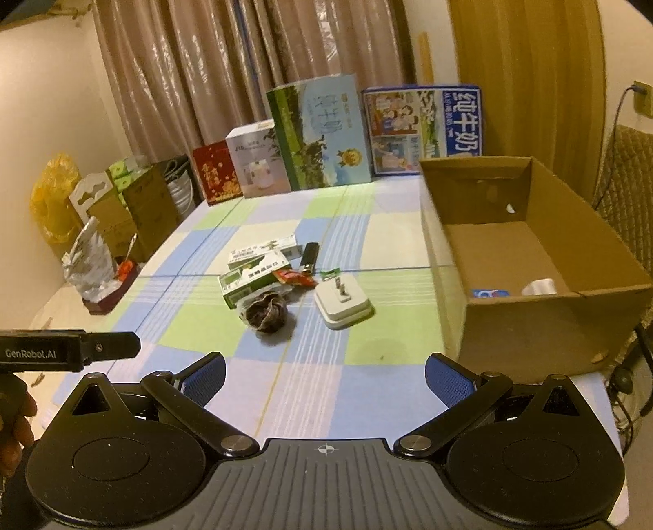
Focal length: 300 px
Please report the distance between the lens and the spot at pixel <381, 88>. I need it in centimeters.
58.8 cm
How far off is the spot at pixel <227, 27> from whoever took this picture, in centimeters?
112.8 cm
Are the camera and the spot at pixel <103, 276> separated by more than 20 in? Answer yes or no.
yes
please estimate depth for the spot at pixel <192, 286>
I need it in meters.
0.529 m
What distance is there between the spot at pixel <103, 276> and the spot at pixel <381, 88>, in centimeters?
124.6 cm
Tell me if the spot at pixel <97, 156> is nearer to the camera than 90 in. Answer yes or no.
yes
